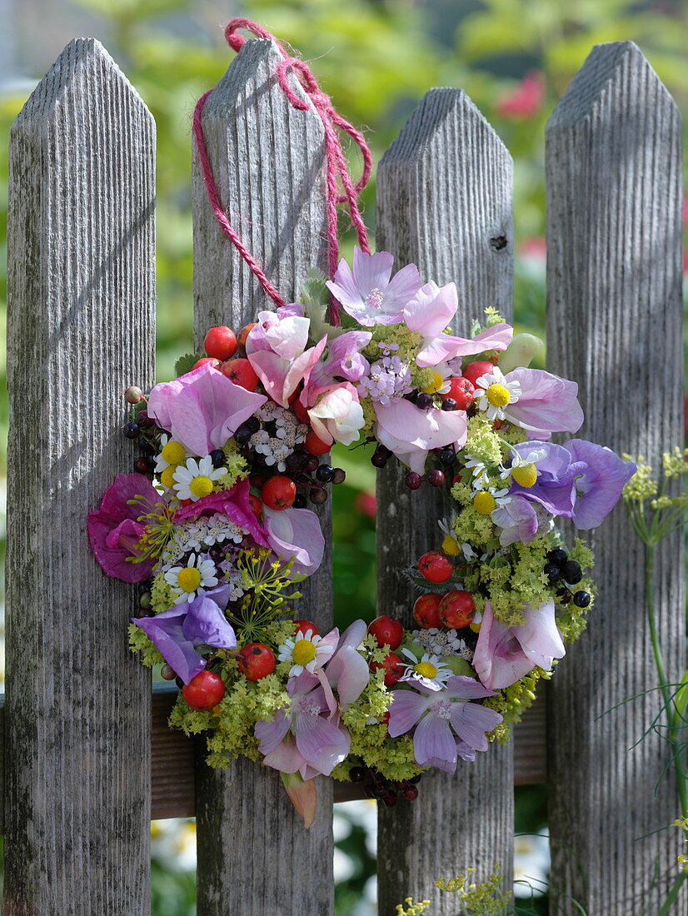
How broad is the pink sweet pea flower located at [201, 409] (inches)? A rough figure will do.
Looks like 2 in.
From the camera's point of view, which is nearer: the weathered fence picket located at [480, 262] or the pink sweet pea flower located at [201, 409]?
The pink sweet pea flower, by the look of it.
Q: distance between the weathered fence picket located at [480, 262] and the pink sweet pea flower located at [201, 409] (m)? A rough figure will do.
It comes to 0.17 m.
